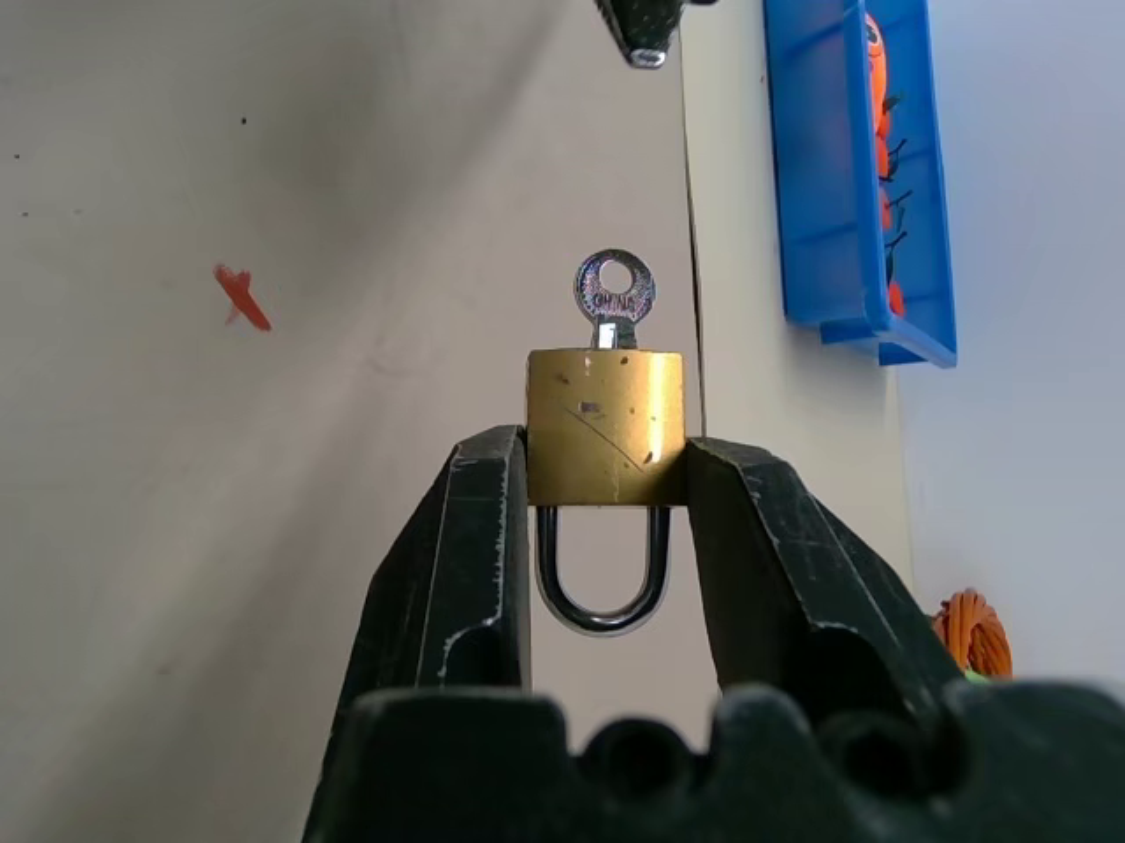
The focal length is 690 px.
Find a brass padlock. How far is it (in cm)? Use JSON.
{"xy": [607, 438], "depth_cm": 10.1}
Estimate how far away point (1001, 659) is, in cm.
47.6
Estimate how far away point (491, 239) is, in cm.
21.4
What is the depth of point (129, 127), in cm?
13.4
